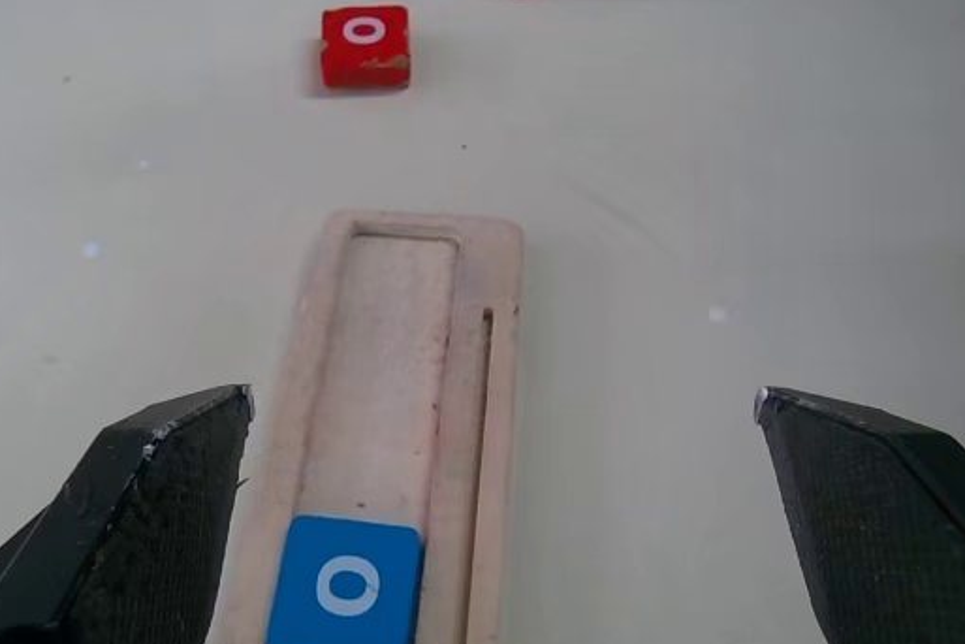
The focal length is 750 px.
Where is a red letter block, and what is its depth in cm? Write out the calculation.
Location: (365, 40)
Opposite edges: (322, 47), (409, 47)
Size in the image = 409 − 322 = 87 px
True size ≈ 2.9 cm
Depth = focal length × true size ÷ size in the image = 750 × 2.9 ÷ 87 = 25.0 cm
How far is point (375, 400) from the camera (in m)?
0.20
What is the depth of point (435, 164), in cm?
23.7
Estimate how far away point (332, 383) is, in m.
0.20
